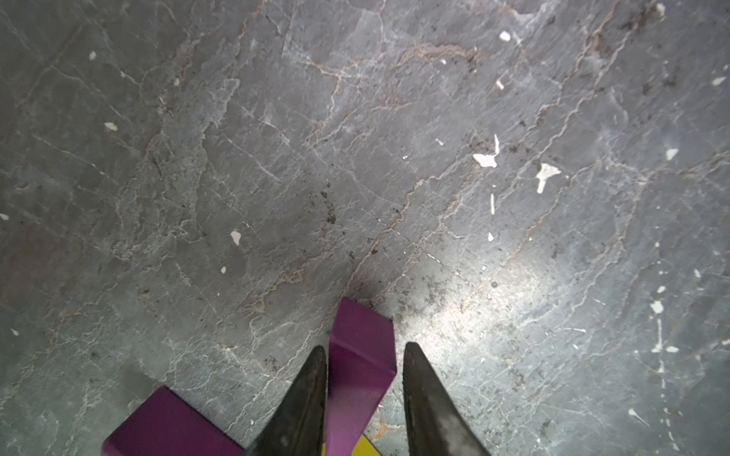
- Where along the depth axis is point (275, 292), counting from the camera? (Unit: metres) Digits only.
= 0.114
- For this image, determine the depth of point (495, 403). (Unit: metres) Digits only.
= 0.115
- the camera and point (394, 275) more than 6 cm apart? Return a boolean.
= True
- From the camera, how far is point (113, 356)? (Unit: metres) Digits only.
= 0.126
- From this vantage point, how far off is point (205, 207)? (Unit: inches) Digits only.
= 4.3
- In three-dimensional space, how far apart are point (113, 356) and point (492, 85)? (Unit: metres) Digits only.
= 0.206
